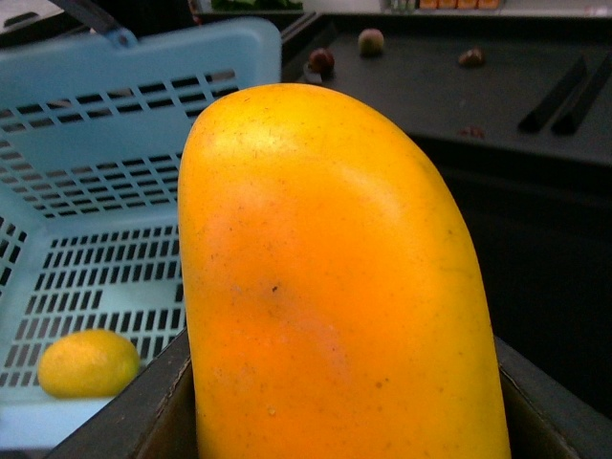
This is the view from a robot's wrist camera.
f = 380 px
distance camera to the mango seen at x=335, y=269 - 6.2 centimetres
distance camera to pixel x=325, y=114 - 7.0 centimetres
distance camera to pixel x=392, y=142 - 7.1 centimetres
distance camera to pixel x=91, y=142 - 36.7 centimetres
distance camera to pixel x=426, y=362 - 6.0 centimetres
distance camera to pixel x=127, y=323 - 38.2 centimetres
